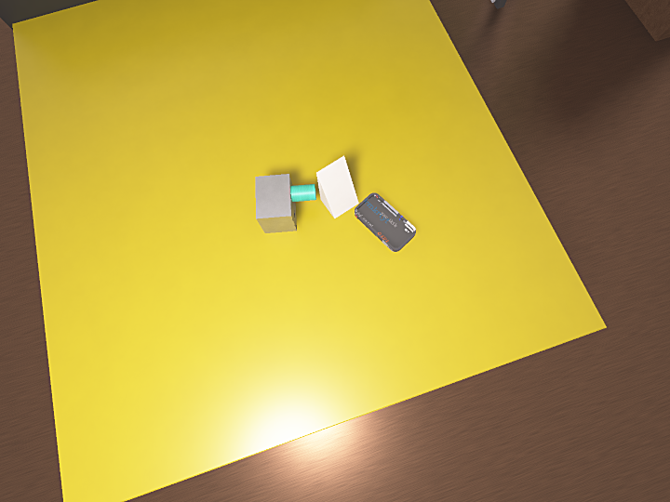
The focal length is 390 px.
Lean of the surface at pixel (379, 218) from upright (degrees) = 90
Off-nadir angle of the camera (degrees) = 17
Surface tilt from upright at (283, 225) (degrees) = 0
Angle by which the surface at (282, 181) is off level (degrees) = 0
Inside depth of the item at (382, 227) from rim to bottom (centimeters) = 0.8
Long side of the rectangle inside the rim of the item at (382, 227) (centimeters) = 11.9
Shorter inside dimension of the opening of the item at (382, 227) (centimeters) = 5.7
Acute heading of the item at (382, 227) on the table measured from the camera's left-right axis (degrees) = 46
